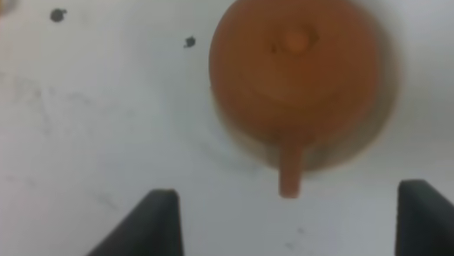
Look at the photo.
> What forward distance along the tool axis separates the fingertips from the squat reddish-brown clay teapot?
around 12.5 centimetres
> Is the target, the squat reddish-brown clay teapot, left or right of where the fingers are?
right
